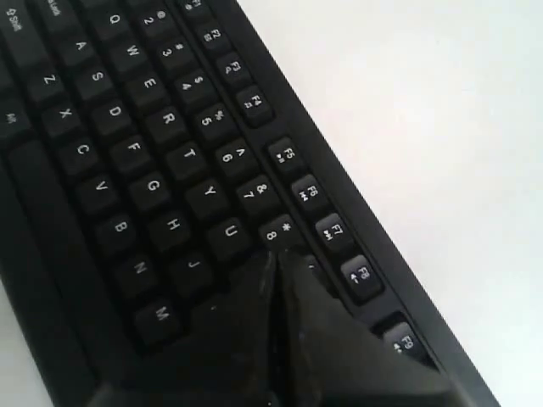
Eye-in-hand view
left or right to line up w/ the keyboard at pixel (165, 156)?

Left, that's it.

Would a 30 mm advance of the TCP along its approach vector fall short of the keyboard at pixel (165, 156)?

yes

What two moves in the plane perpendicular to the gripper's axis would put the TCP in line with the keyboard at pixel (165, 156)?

You'd move 46 mm left and 23 mm up.

